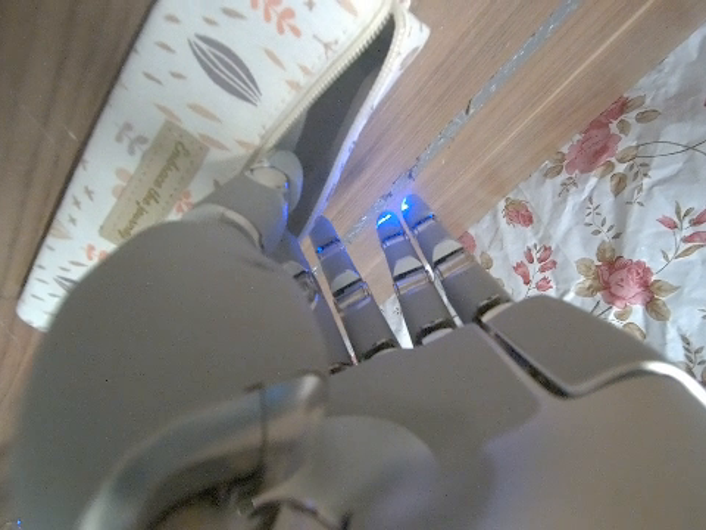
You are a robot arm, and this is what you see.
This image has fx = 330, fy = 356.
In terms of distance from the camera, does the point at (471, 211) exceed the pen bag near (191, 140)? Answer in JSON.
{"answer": true}
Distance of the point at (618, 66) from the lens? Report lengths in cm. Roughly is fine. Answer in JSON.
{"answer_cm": 31}
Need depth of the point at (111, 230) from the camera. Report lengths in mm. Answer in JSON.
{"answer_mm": 134}
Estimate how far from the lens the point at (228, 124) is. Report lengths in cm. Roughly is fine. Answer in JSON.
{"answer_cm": 12}
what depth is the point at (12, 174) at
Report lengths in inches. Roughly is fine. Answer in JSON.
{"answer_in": 5}
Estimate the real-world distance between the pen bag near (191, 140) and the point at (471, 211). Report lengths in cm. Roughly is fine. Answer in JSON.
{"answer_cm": 37}
